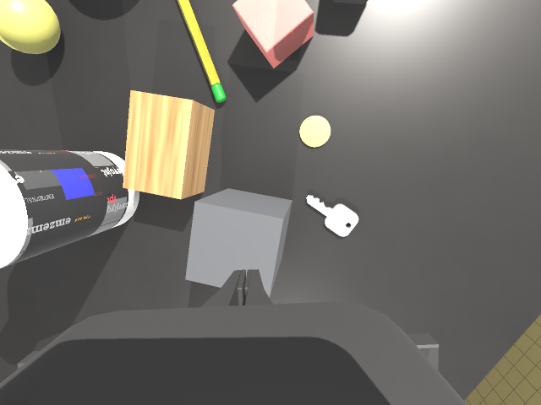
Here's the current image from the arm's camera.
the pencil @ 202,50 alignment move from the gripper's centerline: 3.7 cm to the left / 14.1 cm up
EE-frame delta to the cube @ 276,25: 1.6 cm to the right / 14.1 cm up / 5.4 cm forward
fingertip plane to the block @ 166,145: 6.3 cm
